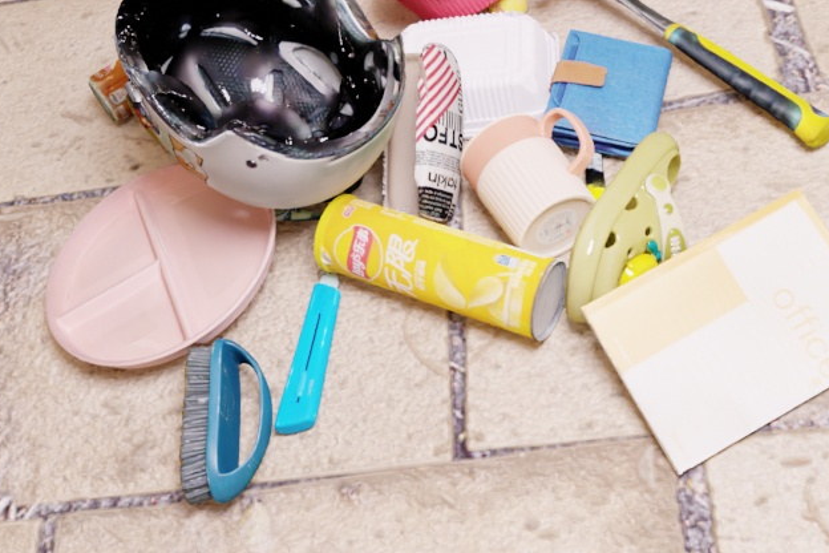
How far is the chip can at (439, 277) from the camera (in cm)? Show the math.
Edge pixels: (316, 227), (565, 306)
Real size across the view ≈ 22.2 cm
Apparent size = sqrt((565 - 316)^2 + (306 - 227)^2) = 261 px
Focal length ≈ 1220 px
Depth = focal length * real size / apparent size = 1220 * 22.2 / 261 = 103.8 cm
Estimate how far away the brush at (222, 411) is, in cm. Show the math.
Edge pixels: (222, 338), (222, 503)
Real size across the view ≈ 13.4 cm
Apparent size = 503 - 338 = 165 px
Depth = focal length * real size / apparent size = 1220 * 13.4 / 165 = 99.1 cm
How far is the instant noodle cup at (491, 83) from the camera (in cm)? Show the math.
Edge pixels: (402, 49), (561, 49)
Real size across the view ≈ 15.5 cm
Apparent size = 561 - 402 = 159 px
Depth = focal length * real size / apparent size = 1220 * 15.5 / 159 = 118.9 cm
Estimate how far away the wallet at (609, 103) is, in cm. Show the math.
Edge pixels: (622, 40), (599, 153)
Real size across the view ≈ 10.9 cm
Apparent size = sqrt((622 - 599)^2 + (153 - 40)^2) = 115 px
Depth = focal length * real size / apparent size = 1220 * 10.9 / 115 = 115.6 cm
